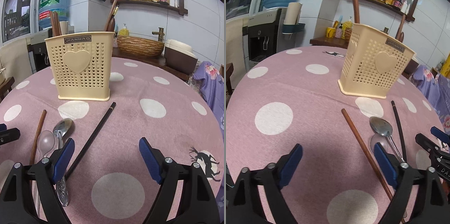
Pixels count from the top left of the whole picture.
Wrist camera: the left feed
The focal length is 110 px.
Prompt: Say the depth of the black chopstick at (96, 133). I need it in mm. Answer in JSON.
Response: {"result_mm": 177}

Prompt: Given point (44, 109) and the woven basin at (139, 45), return the one closer to the camera. Answer in JSON.
Response: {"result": "point (44, 109)"}

Prompt: Which is farther from the spot the photo was taken from, the brown chopstick at (37, 134) or the cream perforated utensil holder at (80, 69)? Answer in JSON.
Response: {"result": "cream perforated utensil holder"}

Prompt: How far does the metal spoon at (61, 136) lie from the point of view of this shot? I need it in mm. Answer in JSON.
Response: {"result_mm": 155}

